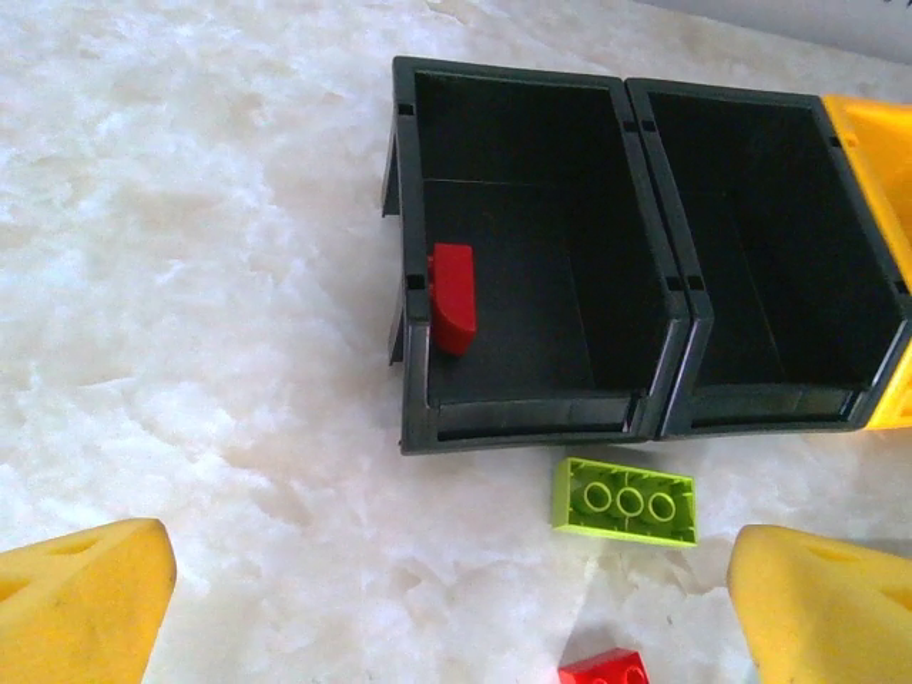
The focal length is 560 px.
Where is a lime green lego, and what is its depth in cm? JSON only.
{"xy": [603, 499], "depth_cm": 26.2}
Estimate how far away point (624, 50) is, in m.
0.421
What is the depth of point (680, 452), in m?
0.297
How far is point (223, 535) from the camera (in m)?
0.242
